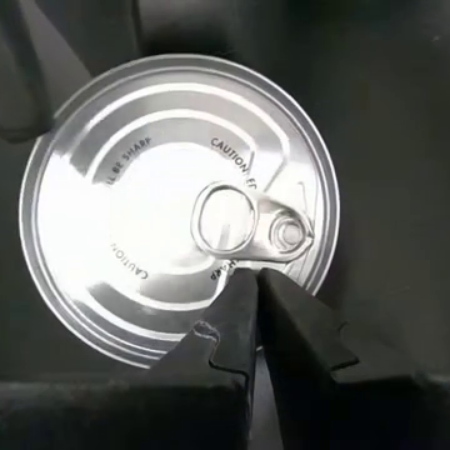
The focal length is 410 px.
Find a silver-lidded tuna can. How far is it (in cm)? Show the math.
Position in the image: (181, 188)
Edge pixels: (29, 263), (318, 134)
Apparent span = sqrt((318 - 29)**2 + (263 - 134)**2) = 316 px
Actual span ~ 9.9 cm
Distance = focal length * actual span / apparent span = 410 * 9.9 / 316 = 12.8 cm
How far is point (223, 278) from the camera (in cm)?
12.0
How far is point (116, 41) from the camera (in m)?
0.170
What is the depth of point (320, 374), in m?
0.063
